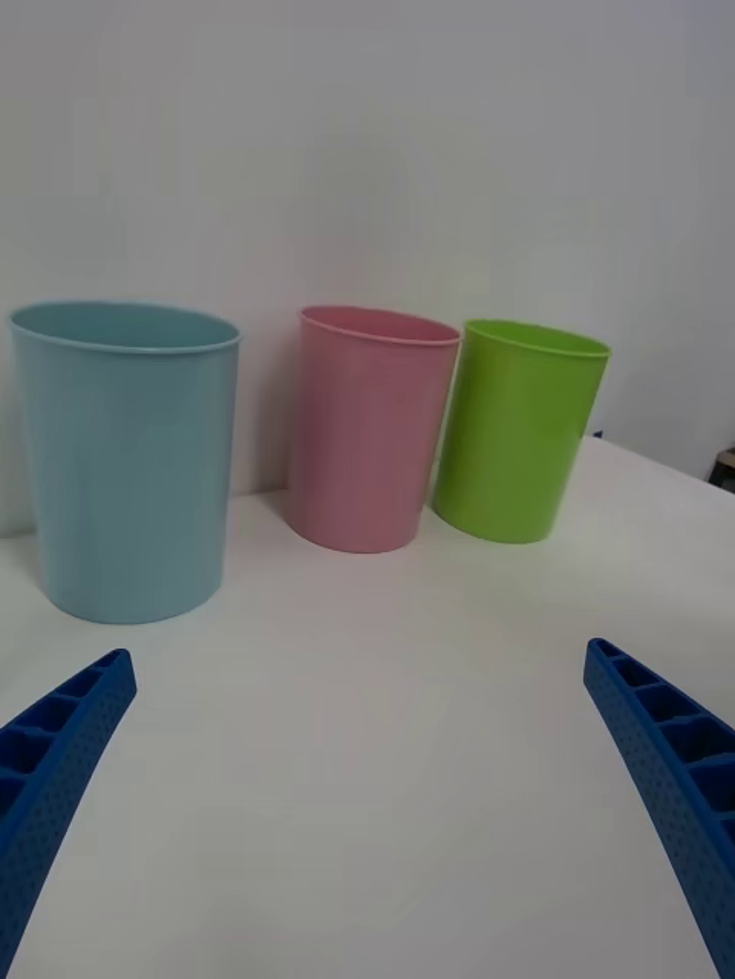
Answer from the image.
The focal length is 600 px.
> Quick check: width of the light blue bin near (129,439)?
~14.2 centimetres
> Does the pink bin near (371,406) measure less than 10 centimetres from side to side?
nope
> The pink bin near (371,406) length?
~26.3 centimetres
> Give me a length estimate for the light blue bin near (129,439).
~26.4 centimetres
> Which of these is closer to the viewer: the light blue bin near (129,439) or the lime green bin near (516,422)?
the light blue bin
